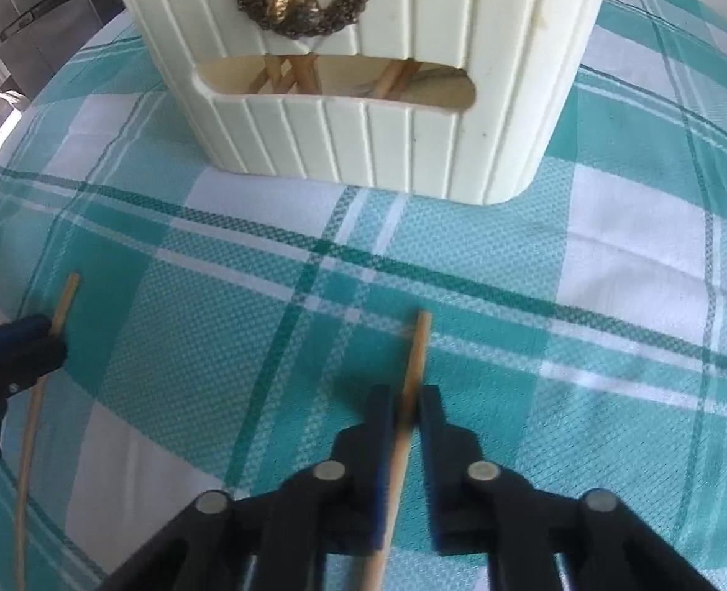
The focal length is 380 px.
The estimated depth of the holder at [410, 145] from the camera is 12.5 cm.
The estimated depth of point [304, 133] from the camera is 13.3 cm.
The estimated depth of the cloth at [627, 300] from the camera is 12.7 cm.
The estimated depth of point [448, 319] from the camera is 13.4 cm.
The estimated depth of point [224, 434] from the camera is 12.7 cm.
